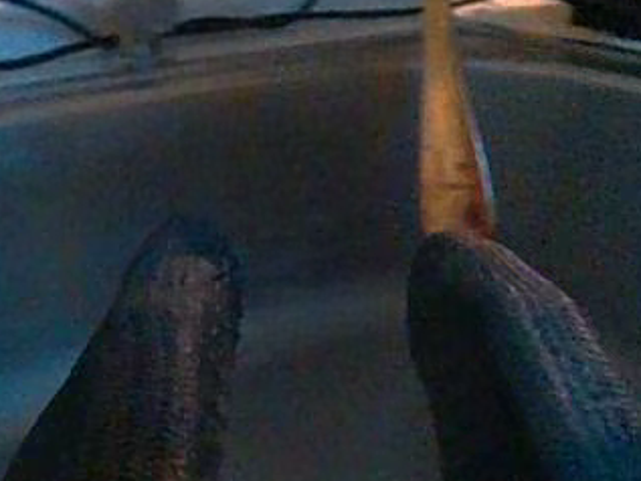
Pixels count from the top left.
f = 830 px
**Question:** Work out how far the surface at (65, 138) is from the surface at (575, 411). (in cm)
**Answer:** 39.8cm.

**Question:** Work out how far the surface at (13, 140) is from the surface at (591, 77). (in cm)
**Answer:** 33.9cm.

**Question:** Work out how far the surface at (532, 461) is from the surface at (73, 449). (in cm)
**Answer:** 3.6cm.

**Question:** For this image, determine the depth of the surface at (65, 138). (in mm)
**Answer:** 427mm.

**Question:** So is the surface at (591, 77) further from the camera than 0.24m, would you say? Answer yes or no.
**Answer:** Yes.

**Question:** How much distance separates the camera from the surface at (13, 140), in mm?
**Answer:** 409mm.

